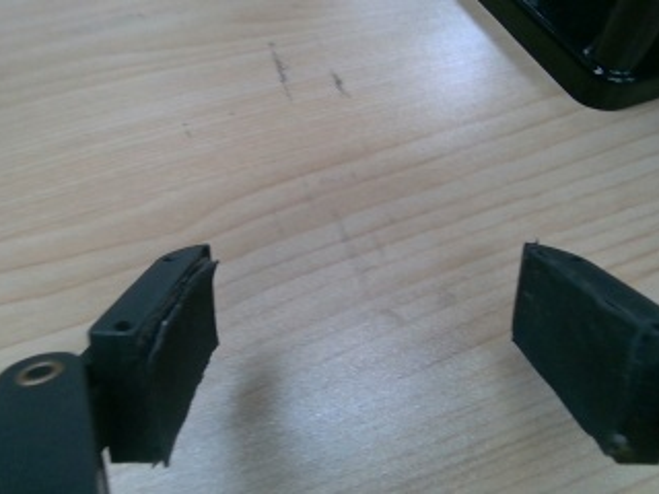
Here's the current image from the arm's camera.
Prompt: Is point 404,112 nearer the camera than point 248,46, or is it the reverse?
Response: point 404,112

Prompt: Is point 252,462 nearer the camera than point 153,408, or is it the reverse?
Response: point 153,408

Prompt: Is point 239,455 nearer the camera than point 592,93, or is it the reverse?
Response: point 239,455

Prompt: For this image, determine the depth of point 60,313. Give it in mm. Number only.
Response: 134

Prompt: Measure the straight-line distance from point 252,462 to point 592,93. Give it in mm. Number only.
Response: 167

